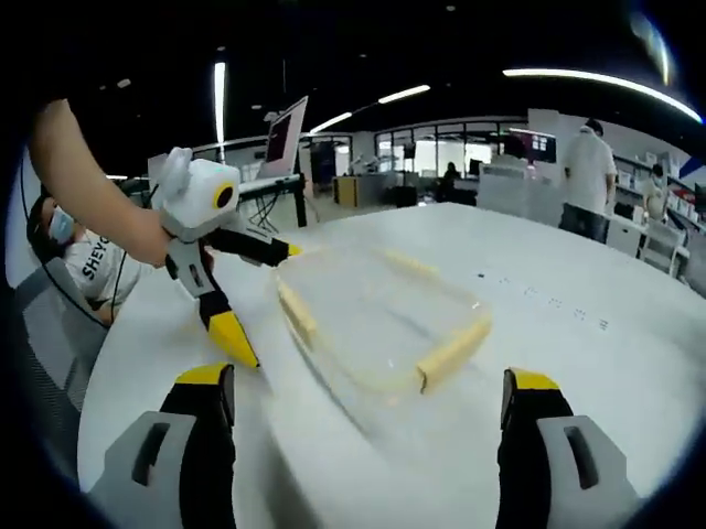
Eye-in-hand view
Seen from the camera, the point at (535, 310) lies at a depth of 0.2 m.
Of the point at (472, 162) and the point at (519, 280), the one with the larger depth is the point at (472, 162).
The point at (519, 280) and the point at (407, 86) are 5.1 m apart.
The range from the camera to the point at (371, 152) is 5.4 m.
